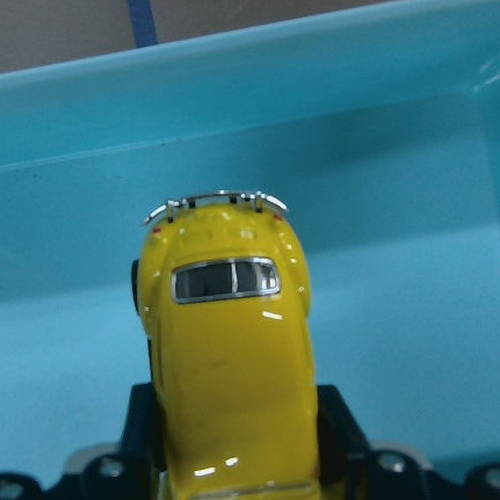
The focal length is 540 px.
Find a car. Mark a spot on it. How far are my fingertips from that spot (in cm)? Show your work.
Where the fingertips would meet: pixel (234, 415), depth ~ 16.0 cm
Car: pixel (222, 288), depth ~ 13.5 cm
Ahead = object depth - fingertip depth = 13.5 - 16.0 = -2.5 cm
Right of the fingertips ~ -0.5 cm
Down from the fingertips ~ -4.1 cm
Total distance = sqrt(ahead**2 + right**2 + down**2) = sqrt((-2.5)**2 + (-0.5)**2 + (-4.1)**2) = 4.8 cm
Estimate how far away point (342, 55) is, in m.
0.165
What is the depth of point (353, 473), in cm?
11.3
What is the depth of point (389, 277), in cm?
23.8
